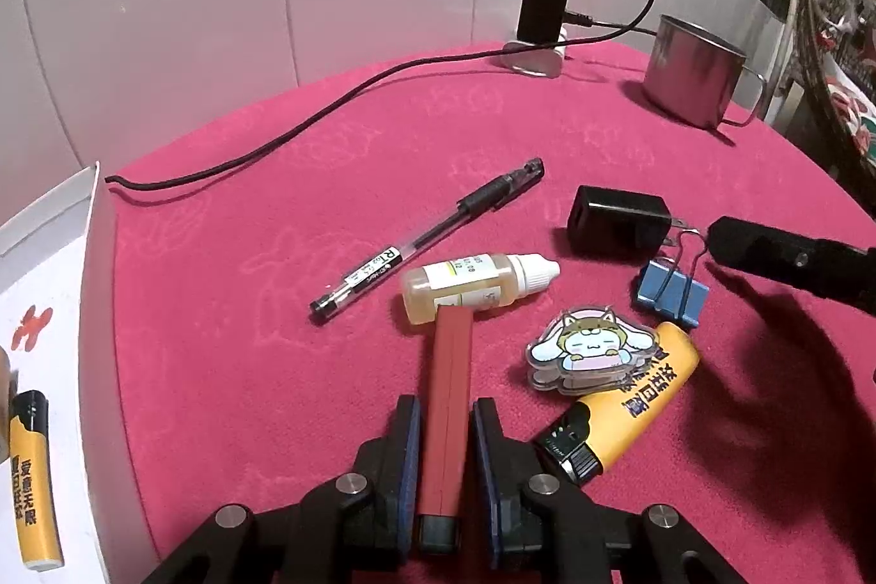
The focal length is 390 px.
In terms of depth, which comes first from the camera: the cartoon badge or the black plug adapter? cartoon badge
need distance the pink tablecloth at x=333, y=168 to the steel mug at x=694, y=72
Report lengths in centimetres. 30.7
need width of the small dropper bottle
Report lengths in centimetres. 2.0
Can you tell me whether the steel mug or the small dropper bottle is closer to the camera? small dropper bottle
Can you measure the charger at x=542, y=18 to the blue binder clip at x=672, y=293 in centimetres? 27.0
